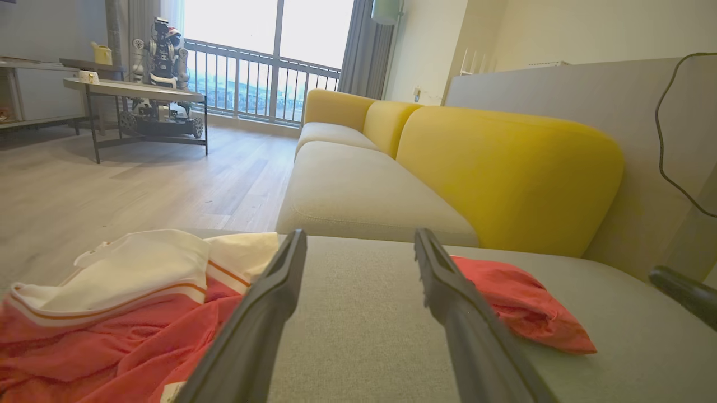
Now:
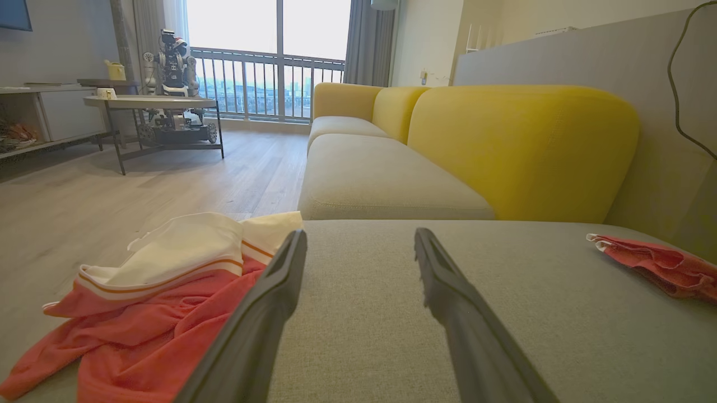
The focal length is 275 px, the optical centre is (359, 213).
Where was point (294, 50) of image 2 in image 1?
[290, 54]
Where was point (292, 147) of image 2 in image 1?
[280, 150]
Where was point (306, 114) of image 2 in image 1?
[297, 117]
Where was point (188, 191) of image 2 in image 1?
[165, 187]
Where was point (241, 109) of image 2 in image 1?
[230, 106]
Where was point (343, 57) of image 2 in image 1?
[339, 65]
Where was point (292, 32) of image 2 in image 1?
[291, 35]
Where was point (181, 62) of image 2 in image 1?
[173, 53]
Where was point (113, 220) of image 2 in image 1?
[80, 211]
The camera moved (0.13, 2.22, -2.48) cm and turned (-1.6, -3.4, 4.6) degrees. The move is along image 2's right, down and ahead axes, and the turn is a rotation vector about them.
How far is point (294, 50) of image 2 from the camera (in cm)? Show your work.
Same point in image 1: (290, 54)
Lens distortion: small
With the camera's turn undone = (290, 54) rotated by (1.6, 3.4, -4.6) degrees = (293, 51)
Parallax in x = 293 - 294 = -1 px, too small to triangulate
Depth ~ 357.5 cm
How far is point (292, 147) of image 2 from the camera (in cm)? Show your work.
Same point in image 1: (280, 150)
Lens distortion: small
With the camera's turn undone = (280, 150) rotated by (1.6, 3.4, -4.6) degrees = (292, 149)
Parallax in y = 149 - 147 = 2 px, too small to triangulate
Depth ~ 295.9 cm
